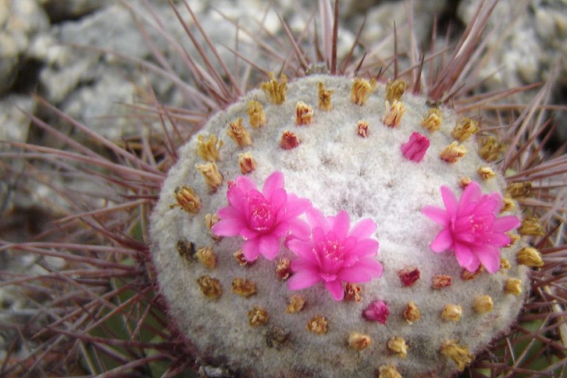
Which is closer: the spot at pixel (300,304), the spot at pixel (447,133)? The spot at pixel (300,304) is closer to the camera.
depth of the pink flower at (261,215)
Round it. It's roughly 18 centimetres from the lens.
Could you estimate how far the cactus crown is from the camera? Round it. Roughly 18 centimetres from the viewpoint.
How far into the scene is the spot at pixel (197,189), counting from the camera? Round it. 20 centimetres or so.
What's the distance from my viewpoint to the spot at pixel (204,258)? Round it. Close to 19 centimetres.
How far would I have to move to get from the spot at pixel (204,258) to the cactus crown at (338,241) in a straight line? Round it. Estimated: 3 centimetres.
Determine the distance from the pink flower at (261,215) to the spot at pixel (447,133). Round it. approx 5 centimetres
